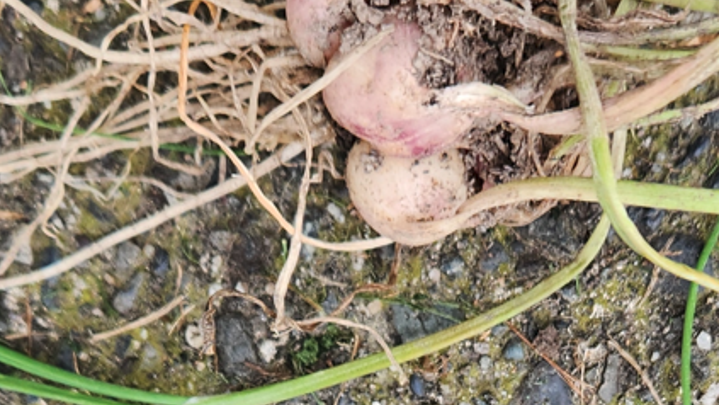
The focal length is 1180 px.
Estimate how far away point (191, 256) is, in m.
0.183
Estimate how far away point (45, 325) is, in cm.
18.3
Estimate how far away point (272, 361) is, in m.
0.184
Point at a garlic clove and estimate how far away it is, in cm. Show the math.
Location: (400, 99)
Opposite edges: (337, 62), (464, 138)
Size in the image = √((464 − 337)² + (138 − 62)²) = 148 px
True size ≈ 2.0 cm
Depth = focal length × true size / size in the image = 1180 × 2.0 / 148 = 15.9 cm
